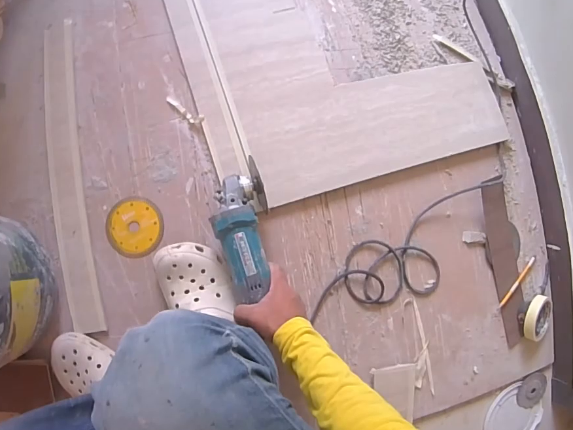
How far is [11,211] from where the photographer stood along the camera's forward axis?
63.9 cm

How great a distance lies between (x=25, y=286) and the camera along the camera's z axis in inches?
19.31

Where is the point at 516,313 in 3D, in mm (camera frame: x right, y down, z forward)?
(492, 195, 740)

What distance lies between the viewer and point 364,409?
421 mm

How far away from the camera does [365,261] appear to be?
709 millimetres

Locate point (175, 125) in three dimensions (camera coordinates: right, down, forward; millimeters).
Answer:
(-192, -160, 686)

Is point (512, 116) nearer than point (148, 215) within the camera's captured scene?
No

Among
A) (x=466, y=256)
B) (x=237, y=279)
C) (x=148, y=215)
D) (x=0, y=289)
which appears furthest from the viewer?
(x=466, y=256)

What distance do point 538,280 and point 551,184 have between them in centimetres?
20.9

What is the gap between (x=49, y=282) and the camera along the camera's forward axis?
59.0cm

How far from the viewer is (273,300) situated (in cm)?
57.4

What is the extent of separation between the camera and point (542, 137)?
0.727m

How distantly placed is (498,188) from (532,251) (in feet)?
0.562

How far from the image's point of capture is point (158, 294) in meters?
0.660

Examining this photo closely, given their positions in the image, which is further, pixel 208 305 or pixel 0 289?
pixel 208 305

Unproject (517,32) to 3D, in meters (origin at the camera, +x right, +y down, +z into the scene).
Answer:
(0.527, -0.416, 0.739)

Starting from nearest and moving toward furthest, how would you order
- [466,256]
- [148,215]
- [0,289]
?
[0,289] → [148,215] → [466,256]

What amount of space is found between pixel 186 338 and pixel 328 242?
496 mm

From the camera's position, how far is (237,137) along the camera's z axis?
69.2 cm

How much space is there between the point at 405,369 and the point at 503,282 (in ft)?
0.926

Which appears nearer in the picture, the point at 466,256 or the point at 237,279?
the point at 237,279

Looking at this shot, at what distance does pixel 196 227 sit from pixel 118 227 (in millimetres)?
138

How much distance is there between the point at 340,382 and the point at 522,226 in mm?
563
